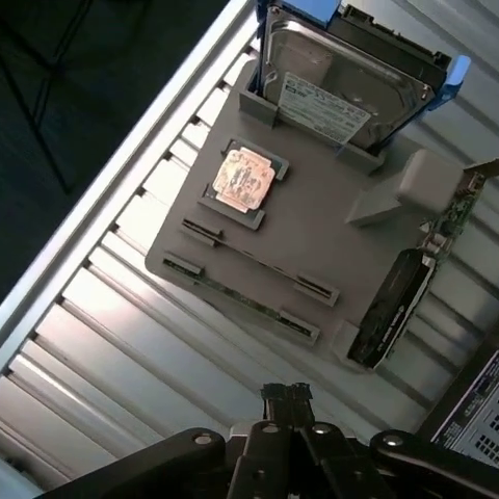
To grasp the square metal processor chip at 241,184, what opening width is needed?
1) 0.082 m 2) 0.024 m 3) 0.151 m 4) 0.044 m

4

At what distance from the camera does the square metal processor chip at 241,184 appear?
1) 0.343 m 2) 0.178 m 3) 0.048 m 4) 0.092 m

1

